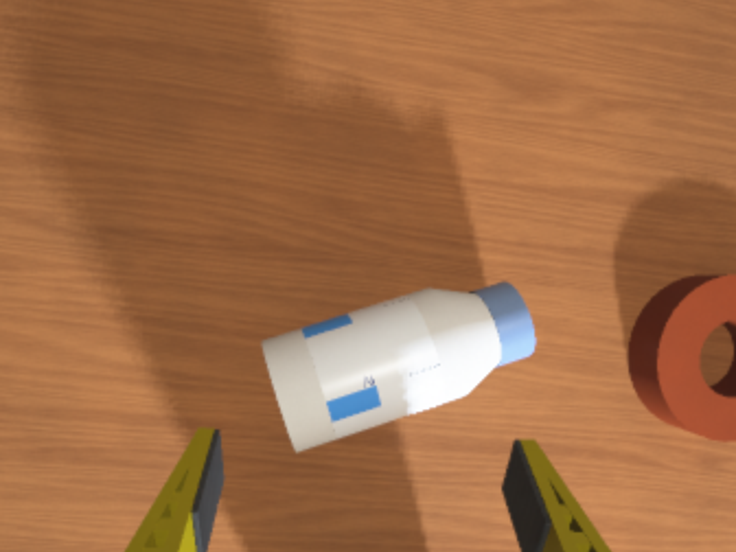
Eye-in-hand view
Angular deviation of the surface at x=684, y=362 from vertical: 90°
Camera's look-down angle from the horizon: 80°
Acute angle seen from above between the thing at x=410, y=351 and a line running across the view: 17°
